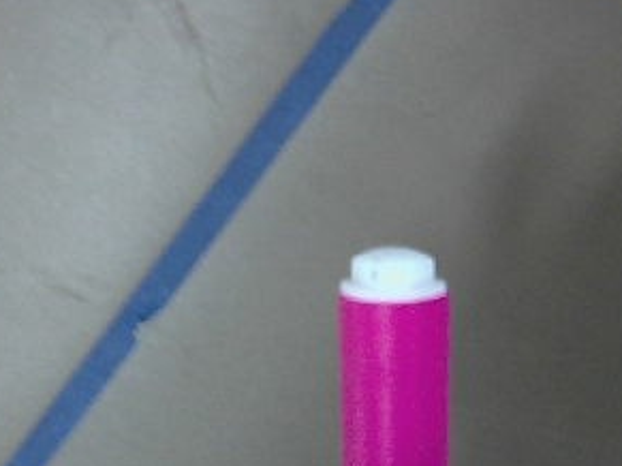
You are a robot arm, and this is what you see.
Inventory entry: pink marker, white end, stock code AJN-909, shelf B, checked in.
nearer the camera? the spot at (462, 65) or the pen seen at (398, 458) The pen seen at (398, 458)
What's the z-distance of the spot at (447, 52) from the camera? About 26.6 centimeters
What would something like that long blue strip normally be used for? It looks like tape, which is normally used for marking or masking surfaces.
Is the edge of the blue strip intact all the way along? No, it has a small jagged nick.
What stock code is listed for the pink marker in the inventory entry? AJN-909
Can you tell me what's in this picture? A bright pink cylinder with a white end, which looks like a marker, is seen against a grey surface with a blue strip running diagonally across it.
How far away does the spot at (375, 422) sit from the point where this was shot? About 14.3 centimeters
